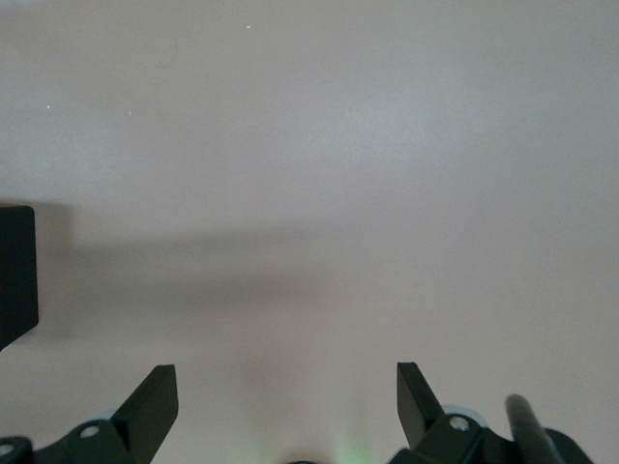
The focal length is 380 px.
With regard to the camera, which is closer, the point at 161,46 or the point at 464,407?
the point at 161,46

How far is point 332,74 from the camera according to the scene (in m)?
0.59

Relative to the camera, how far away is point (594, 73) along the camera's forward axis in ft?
1.90

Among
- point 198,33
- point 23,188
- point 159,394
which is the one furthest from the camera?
point 23,188

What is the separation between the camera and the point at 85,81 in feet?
1.98

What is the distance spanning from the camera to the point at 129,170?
24.61 inches

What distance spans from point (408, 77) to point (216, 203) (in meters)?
0.37

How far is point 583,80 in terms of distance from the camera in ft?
1.90

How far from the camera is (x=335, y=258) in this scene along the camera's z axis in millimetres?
642

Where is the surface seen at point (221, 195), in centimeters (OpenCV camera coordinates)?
(-15.1, -6.3, 62.8)

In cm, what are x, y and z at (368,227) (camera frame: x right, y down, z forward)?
(9.6, -1.0, 63.1)

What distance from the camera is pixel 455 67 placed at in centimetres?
58.2

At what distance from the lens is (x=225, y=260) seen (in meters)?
0.65

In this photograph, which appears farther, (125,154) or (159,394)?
(125,154)

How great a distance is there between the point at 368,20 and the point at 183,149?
358mm

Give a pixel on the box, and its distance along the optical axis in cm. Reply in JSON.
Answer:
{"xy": [15, 271], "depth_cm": 59.7}

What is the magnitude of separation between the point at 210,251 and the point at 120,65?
0.33m

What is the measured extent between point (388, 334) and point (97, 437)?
1.990 feet
